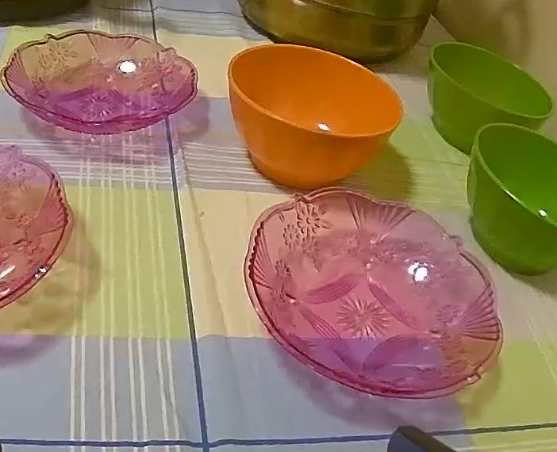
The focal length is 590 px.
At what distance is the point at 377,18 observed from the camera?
0.664 metres

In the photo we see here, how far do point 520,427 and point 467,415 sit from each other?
43mm

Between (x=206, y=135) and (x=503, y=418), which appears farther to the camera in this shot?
(x=206, y=135)

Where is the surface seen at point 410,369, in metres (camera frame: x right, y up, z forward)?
(0.089, -0.093, 0.378)

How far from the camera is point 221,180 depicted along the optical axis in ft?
1.614

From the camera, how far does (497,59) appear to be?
0.650 m

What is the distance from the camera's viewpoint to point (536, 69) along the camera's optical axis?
0.715 m

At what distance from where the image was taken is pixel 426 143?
0.610m

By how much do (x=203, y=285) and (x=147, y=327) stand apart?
0.175 ft

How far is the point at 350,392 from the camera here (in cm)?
36.2

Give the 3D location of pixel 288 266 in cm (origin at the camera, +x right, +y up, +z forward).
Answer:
(0.7, -2.8, 41.2)

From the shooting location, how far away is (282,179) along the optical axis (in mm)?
494

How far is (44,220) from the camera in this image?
14.75 inches

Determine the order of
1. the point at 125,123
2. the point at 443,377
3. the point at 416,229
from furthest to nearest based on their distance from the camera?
1. the point at 125,123
2. the point at 416,229
3. the point at 443,377

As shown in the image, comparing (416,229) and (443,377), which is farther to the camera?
(416,229)

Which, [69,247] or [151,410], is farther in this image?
[69,247]

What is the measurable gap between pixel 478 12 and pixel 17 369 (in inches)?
31.79

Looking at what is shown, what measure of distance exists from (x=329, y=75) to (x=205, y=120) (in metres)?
0.125

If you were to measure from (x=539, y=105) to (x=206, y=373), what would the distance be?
48.1 centimetres

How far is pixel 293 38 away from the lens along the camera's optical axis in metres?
0.687

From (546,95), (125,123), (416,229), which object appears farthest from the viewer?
(546,95)

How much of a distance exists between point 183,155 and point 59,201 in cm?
15.0

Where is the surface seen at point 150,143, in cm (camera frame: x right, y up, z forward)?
(-11.2, 7.4, 51.1)
